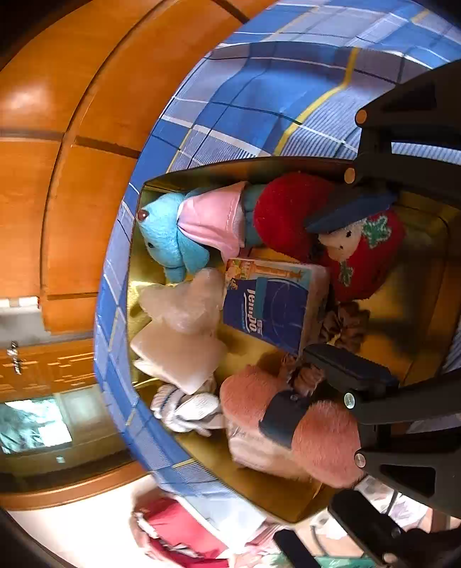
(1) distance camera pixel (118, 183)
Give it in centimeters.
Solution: approximately 35.1 centimeters
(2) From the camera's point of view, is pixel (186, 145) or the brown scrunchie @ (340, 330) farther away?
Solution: pixel (186, 145)
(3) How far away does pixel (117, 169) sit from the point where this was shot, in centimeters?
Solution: approximately 32.7 centimeters
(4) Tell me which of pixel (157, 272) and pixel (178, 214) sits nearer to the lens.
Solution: pixel (178, 214)
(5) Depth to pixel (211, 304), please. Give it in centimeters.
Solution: approximately 16.9 centimeters
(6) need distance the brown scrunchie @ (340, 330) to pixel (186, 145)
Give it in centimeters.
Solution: approximately 27.5 centimeters
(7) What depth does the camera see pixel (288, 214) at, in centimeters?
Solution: approximately 11.5 centimeters
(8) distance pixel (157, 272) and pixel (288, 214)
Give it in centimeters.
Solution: approximately 19.4 centimeters
